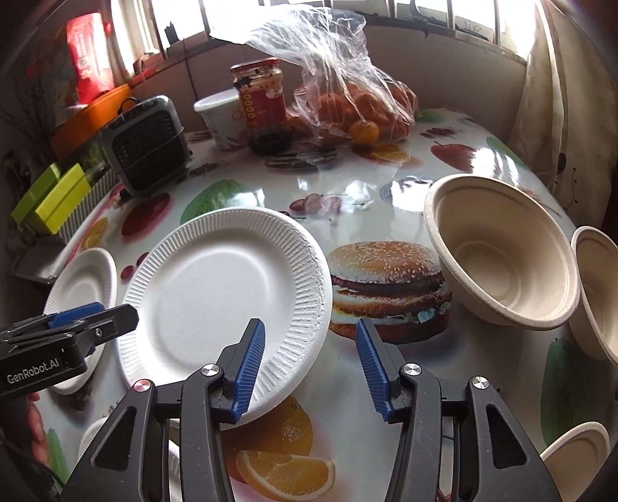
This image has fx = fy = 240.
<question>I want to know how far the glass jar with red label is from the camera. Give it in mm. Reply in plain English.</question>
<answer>Approximately 223 mm.</answer>
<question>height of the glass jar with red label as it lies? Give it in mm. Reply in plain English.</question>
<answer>I'd say 125 mm.</answer>
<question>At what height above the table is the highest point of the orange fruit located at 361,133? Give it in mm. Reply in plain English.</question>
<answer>Its top is 33 mm up.</answer>
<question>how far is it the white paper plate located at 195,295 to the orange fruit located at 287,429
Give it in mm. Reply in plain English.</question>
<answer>It comes to 116 mm.</answer>
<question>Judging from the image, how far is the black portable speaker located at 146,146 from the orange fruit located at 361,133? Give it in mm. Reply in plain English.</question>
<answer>About 291 mm.</answer>
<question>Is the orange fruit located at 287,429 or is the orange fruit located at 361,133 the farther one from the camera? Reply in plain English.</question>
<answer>The orange fruit located at 361,133 sits farther back.</answer>
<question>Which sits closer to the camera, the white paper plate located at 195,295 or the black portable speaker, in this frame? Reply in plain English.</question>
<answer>Going with the white paper plate.</answer>
